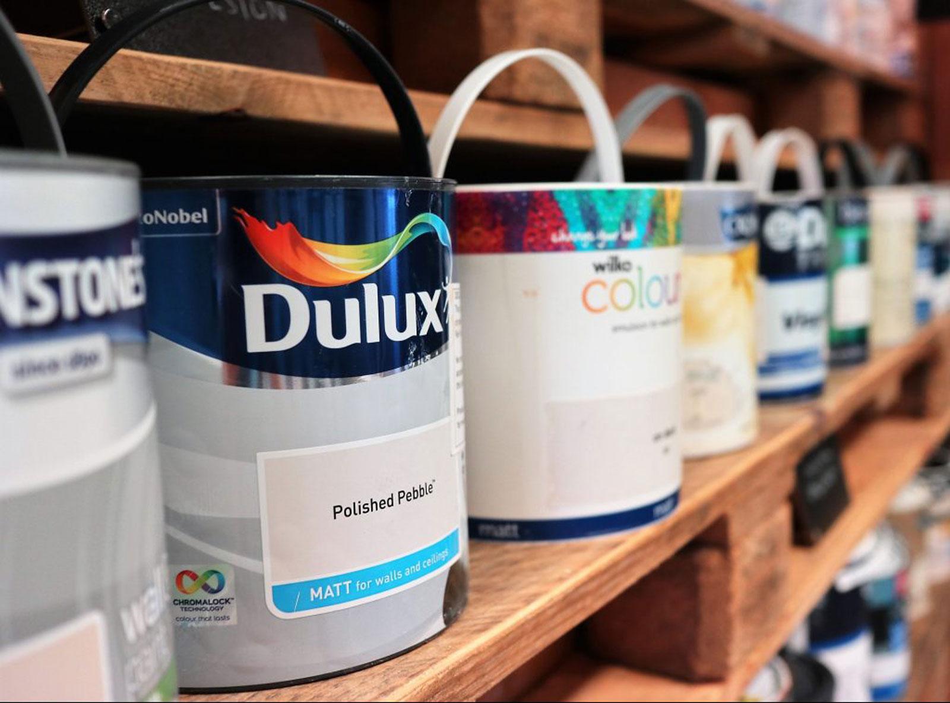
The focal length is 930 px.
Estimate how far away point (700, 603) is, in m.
0.845
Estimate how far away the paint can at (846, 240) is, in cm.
134.7
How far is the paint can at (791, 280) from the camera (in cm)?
109.4
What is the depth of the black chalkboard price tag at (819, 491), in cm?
129.8
